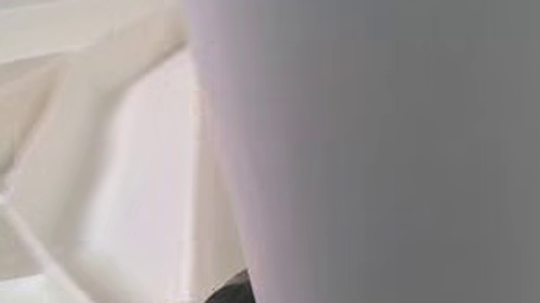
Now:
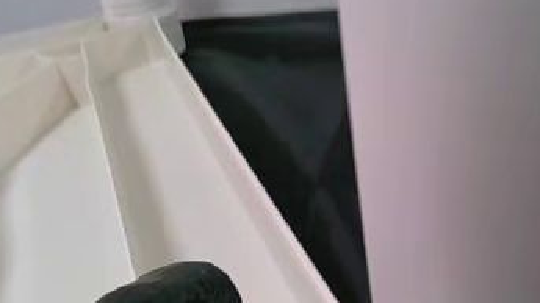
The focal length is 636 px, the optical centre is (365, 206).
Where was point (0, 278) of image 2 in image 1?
[98, 177]
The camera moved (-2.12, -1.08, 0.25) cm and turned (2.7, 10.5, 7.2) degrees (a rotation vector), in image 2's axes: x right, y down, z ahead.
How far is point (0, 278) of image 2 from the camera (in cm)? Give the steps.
Same point in image 1: (98, 177)
Lens distortion: small
Without the rotation = (98, 177) rotated by (-2.7, -10.5, -7.2) degrees = (-52, 251)
Disparity in x = -52 - 0 = -52 px
Pixels from centre = -52 - 365 = -417 px
Depth = (focal length × move right - pixels from centre × move ahead) / disparity = (636 × (-2.12) - (-417) × 0.25) / (-52) = (-1348.32 - (-104.25)) / (-52) = -1244.07 / (-52) = 23.9 cm
